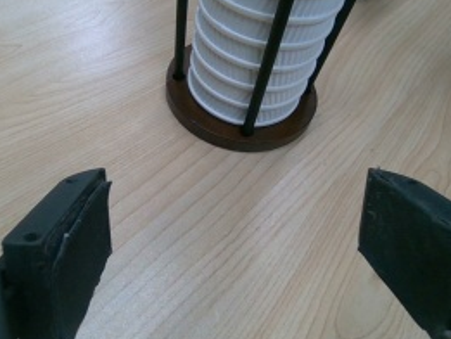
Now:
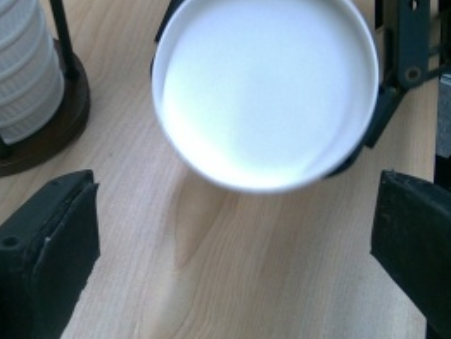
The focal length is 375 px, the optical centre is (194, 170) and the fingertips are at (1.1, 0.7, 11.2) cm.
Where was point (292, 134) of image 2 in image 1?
out of view
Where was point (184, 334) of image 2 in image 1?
[376, 338]
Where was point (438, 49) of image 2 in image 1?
out of view
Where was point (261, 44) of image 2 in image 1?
out of view
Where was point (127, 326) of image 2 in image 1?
[326, 308]
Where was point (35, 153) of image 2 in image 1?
[267, 140]
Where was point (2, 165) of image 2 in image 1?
[240, 140]
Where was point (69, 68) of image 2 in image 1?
[309, 83]
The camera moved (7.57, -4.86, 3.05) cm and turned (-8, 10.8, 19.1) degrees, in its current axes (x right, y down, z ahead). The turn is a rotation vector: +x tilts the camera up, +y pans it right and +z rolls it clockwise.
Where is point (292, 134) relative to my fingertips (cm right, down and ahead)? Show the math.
In image 1: out of view, so can't triangulate
Depth by eye ≈ 12.7 cm
Right of the camera = (x − centre x) × depth / focal length = (292 − 194) × 12.7 / 375 = 3.3 cm
Down from the camera = (y − centre y) × depth / focal length = (134 − 170) × 12.7 / 375 = -1.2 cm
From the fingertips = (right, down, depth) − fingertips = (3.3, -1.2, 12.7) − (1.1, 0.7, 11.2) = (2.2, -1.9, 1.5) cm
Would the fingertips close on that exact spot? no
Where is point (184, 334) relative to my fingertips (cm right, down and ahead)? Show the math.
In image 1: (376, 338)
Lens distortion: small
Corrected for the turn = (376, 338) rotated by (8, -10.8, -19.1) degrees = (322, 220)
Disparity in x = 322 − 184 = 138 px
Pixels from centre = 322 − 194 = 128 px
Depth = (focal length × move right − pixels from centre × move ahead) / disparity = (375 × 7.57 − 128 × 3.05) / 138 = (2838.75 − 390.4) / 138 = 2448.35 / 138 = 17.7 cm
Right of the camera = (x − centre x) × depth / focal length = (184 − 194) × 17.7 / 375 = -0.5 cm
Down from the camera = (y − centre y) × depth / focal length = (334 − 170) × 17.7 / 375 = 7.7 cm
From the fingertips = (right, down, depth) − fingertips = (-0.5, 7.7, 17.7) − (1.1, 0.7, 11.2) = (-1.6, 7.0, 6.5) cm
Would the fingertips close on that exact spot? no
